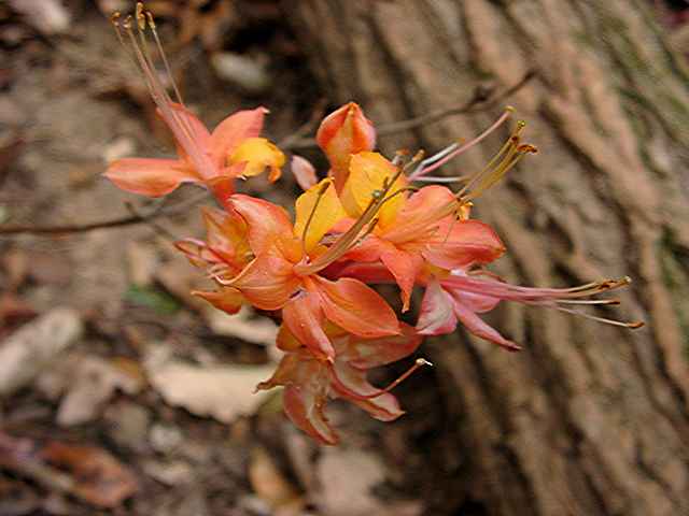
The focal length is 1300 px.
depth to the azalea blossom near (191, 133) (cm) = 40.4
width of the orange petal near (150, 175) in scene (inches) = 0.4
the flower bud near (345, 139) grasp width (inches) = 0.7
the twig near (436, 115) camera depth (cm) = 51.8
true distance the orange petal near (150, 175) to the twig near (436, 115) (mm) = 157
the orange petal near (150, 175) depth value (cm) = 39.9
